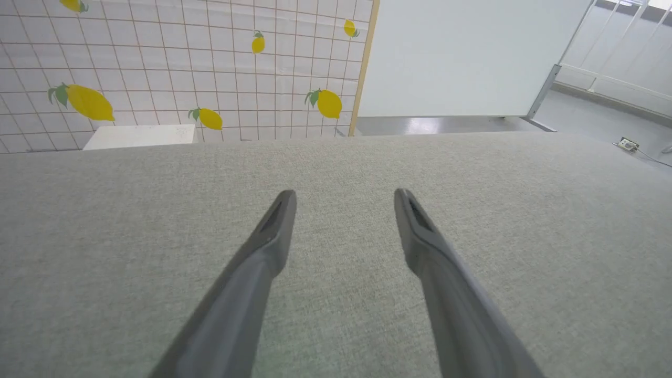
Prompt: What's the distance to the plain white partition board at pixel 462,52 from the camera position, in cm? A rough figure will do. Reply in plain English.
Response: 105 cm or so.

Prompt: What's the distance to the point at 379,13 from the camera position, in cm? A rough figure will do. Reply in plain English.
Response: 84 cm or so.

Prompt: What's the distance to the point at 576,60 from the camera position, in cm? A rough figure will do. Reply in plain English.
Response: 258 cm or so.

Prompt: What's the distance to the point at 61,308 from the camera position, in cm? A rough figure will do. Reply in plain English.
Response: 11 cm or so.

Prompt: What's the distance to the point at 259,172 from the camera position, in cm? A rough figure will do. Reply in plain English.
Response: 22 cm or so.

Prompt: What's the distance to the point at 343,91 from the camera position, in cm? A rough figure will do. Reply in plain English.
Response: 77 cm or so.

